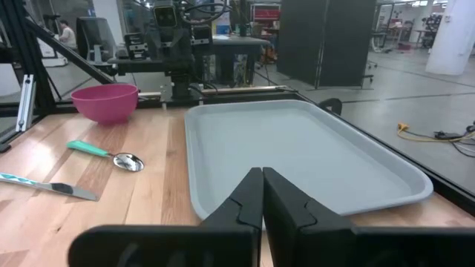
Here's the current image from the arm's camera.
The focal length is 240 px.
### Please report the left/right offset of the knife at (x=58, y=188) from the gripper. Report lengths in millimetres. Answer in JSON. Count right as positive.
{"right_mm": -279}

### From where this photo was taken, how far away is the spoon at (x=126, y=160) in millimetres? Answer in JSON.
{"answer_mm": 416}

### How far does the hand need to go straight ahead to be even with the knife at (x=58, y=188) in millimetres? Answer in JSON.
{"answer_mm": 210}

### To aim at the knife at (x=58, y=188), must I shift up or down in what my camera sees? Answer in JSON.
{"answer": "down"}

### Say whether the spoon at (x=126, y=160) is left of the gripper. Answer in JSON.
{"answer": true}

